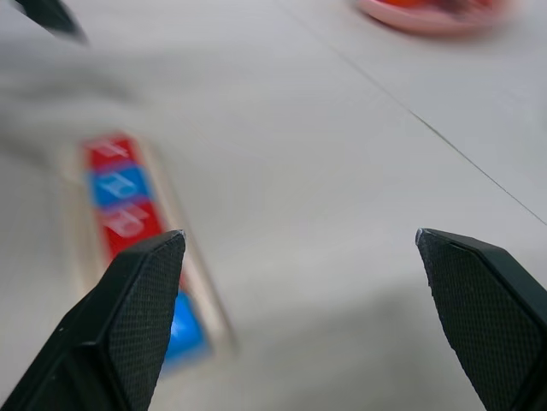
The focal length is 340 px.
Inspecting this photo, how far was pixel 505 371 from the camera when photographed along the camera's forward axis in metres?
0.065

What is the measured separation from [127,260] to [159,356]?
2.6 centimetres

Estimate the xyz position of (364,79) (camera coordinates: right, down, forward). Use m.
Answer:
(0.087, -0.115, 0.309)

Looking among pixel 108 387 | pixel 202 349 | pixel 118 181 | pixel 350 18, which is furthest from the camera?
pixel 350 18

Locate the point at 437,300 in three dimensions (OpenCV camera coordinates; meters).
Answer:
(0.046, 0.026, 0.091)

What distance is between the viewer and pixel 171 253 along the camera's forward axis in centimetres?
9.0

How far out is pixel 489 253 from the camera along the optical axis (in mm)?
74

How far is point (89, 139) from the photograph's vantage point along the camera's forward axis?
0.239 metres

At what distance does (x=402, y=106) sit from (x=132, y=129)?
218mm

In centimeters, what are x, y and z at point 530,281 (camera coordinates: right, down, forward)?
(5.1, 1.5, 6.6)

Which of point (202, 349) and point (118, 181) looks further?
point (118, 181)

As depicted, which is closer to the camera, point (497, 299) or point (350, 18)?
point (497, 299)

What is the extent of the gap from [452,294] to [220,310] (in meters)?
0.109

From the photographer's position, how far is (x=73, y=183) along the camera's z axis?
21.0cm

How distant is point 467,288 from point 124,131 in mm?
237

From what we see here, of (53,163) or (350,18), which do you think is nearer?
(53,163)

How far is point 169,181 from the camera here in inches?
8.51

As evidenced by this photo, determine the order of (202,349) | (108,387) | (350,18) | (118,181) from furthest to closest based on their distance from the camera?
(350,18)
(118,181)
(202,349)
(108,387)

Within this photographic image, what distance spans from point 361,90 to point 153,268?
270 millimetres

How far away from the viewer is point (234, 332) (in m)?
0.156

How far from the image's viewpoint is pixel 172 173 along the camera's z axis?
22.1cm

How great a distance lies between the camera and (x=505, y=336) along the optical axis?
0.064 meters

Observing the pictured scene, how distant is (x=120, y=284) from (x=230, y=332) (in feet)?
0.334
